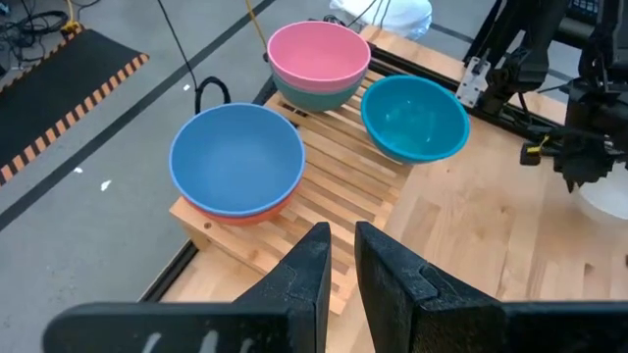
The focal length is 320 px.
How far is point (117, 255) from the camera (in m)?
1.356
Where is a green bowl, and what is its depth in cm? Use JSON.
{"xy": [312, 102], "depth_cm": 45.9}
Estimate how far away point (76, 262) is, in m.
1.329
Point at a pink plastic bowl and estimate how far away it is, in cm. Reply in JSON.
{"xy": [319, 53], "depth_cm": 51.2}
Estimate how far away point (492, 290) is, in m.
0.557
